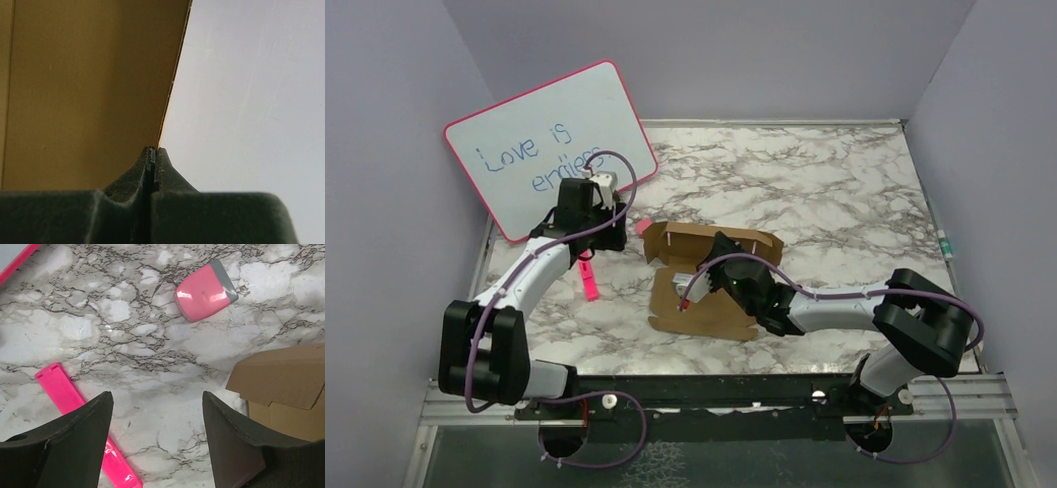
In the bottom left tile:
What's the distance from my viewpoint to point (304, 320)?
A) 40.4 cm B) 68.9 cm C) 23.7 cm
C
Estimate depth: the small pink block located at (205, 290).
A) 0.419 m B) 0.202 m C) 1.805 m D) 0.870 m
B
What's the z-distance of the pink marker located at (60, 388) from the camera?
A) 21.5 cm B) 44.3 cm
A
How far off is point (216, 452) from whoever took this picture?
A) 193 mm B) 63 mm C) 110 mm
C
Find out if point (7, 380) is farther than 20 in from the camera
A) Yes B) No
B
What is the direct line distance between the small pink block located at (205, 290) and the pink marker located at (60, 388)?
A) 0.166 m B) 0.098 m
A
